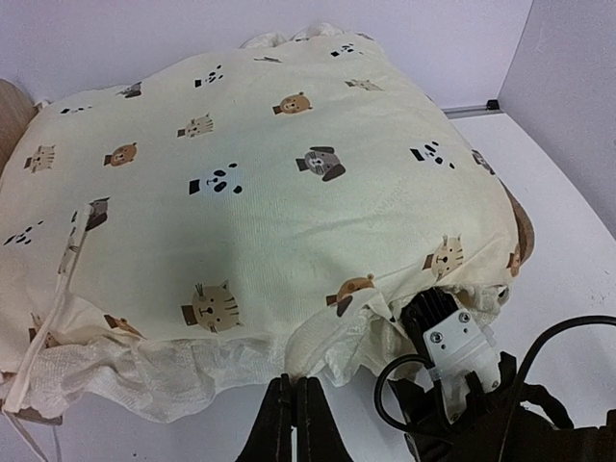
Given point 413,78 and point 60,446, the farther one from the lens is point 413,78.
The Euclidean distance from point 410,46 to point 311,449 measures 561mm.
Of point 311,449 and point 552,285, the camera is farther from point 552,285.
